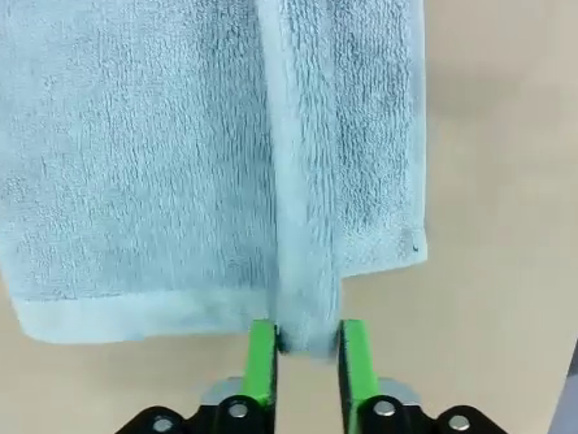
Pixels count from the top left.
### Nearer to camera: the spot at x=51, y=333, or the spot at x=130, y=39? Use a full sentence.
Comparing the spot at x=51, y=333 with the spot at x=130, y=39, the nearer to the camera is the spot at x=130, y=39.

### From where this photo was taken, how far away is the spot at x=81, y=426? No need to be exact. Use a full sentence.
From the viewpoint of this photo, the spot at x=81, y=426 is 216 mm away.

### Measure how far the spot at x=51, y=333 and the spot at x=85, y=289 are from each other. No need to be exact. Use a full sentence.
The estimated distance from the spot at x=85, y=289 to the spot at x=51, y=333 is 32 mm.

### Need depth of the spot at x=85, y=289 from the camera. No need to be exact. Use a full sentence.
From the viewpoint of this photo, the spot at x=85, y=289 is 177 mm away.

### How much distance separates the camera from the spot at x=355, y=43? No need to be exact. Use a full sentence.
Looking through the camera, the spot at x=355, y=43 is about 160 mm away.

### Looking at this photo, what's the depth of the spot at x=113, y=185? No need to be exact. Use a full sentence.
Measured from the camera, the spot at x=113, y=185 is 163 mm away.

### Along the viewing direction, how far away is the spot at x=359, y=131? No need to be exact. Use a full sentence.
Looking through the camera, the spot at x=359, y=131 is about 173 mm away.

